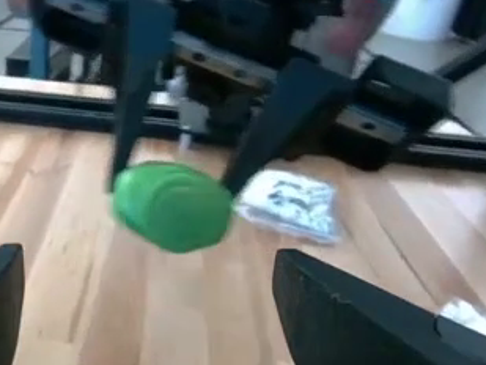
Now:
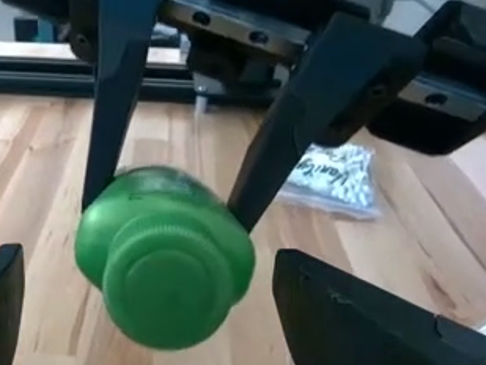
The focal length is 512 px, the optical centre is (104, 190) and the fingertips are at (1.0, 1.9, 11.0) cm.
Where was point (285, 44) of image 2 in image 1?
[259, 79]
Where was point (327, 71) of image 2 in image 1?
[287, 99]
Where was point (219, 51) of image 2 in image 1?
[209, 84]
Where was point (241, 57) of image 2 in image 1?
[225, 90]
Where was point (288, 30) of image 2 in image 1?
[261, 69]
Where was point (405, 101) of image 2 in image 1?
[344, 126]
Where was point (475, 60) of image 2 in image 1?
[394, 99]
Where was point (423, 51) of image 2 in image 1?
[354, 87]
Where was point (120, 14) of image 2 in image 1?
[141, 50]
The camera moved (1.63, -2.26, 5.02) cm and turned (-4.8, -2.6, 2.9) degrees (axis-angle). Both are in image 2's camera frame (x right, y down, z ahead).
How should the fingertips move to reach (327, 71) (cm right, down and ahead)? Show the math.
Same point in image 1: (287, 99)
Lens distortion: small
Without the rotation = (287, 99) rotated by (4.8, 2.6, -2.9) degrees = (311, 42)
Shift in y = 42 - 71 = -29 px
Pixels from centre = 42 - 190 = -148 px
Depth = (focal length × move down - pixels from centre × move ahead) / shift = (512 × (-2.26) - (-148) × 5.02) / (-29) = (-1157.12 - (-742.96)) / (-29) = -414.16 / (-29) = 14.3 cm
Right of the camera = (x - centre x) × depth / focal length = (327 - 104) × 14.3 / 512 = 6.2 cm
Down from the camera = (y - centre y) × depth / focal length = (71 - 190) × 14.3 / 512 = -3.3 cm
Offset = (right, down, depth) - fingertips = (6.2, -3.3, 14.3) - (1.0, 1.9, 11.0) = (5.2, -5.2, 3.3) cm
Between the fingers? no
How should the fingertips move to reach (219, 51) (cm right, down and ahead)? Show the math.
Same point in image 1: (209, 84)
Lens distortion: small
Without the rotation = (209, 84) rotated by (4.8, 2.6, -2.9) degrees = (229, 31)
Shift in y = 31 - 51 = -20 px
Pixels from centre = 31 - 190 = -159 px
Depth = (focal length × move down - pixels from centre × move ahead) / shift = (512 × (-2.26) - (-159) × 5.02) / (-20) = (-1157.12 - (-798.18)) / (-20) = -358.94 / (-20) = 17.9 cm
Right of the camera = (x - centre x) × depth / focal length = (219 - 104) × 17.9 / 512 = 4.0 cm
Down from the camera = (y - centre y) × depth / focal length = (51 - 190) × 17.9 / 512 = -4.9 cm
Offset = (right, down, depth) - fingertips = (4.0, -4.9, 17.9) - (1.0, 1.9, 11.0) = (3.0, -6.8, 6.9) cm
Between the fingers? no
